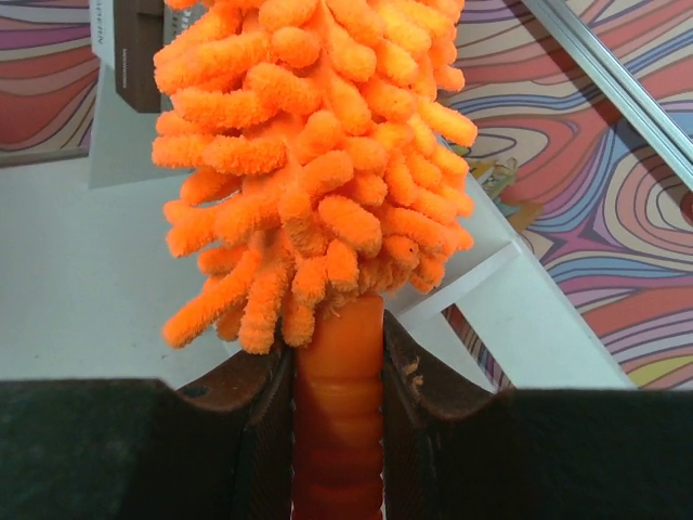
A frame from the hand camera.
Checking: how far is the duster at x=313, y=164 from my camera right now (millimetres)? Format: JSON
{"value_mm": 89}
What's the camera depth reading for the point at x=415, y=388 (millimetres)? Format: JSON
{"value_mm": 77}
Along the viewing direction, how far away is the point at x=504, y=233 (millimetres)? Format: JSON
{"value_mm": 344}
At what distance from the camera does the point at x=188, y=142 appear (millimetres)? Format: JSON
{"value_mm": 93}
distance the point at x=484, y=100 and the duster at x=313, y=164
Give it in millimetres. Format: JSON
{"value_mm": 632}
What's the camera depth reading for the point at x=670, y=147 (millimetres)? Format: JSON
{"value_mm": 481}
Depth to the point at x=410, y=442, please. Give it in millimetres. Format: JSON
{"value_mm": 64}
